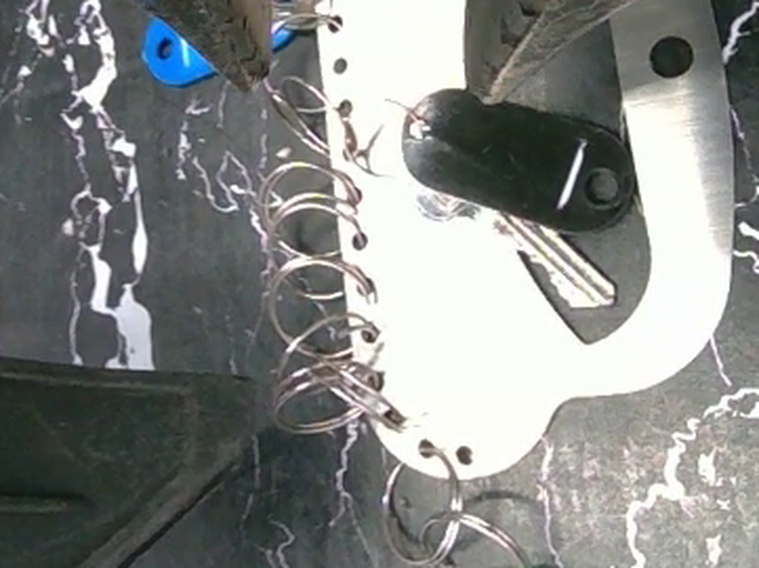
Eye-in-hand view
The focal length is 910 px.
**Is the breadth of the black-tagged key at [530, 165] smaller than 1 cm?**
No.

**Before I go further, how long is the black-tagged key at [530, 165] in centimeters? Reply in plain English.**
around 5.2 cm

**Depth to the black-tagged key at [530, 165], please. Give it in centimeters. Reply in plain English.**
The depth is 18.4 cm.

